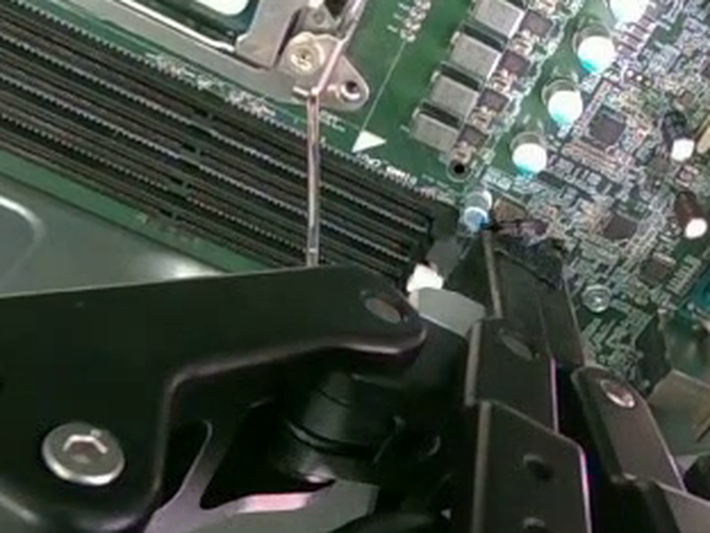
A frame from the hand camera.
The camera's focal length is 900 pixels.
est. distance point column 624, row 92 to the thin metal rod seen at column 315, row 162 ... 2.9 inches
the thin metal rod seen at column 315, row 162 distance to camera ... 7.9 inches
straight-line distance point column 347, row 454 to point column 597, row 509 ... 1.2 inches
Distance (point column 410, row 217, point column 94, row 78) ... 3.3 inches
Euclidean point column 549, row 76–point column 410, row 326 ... 4.6 inches
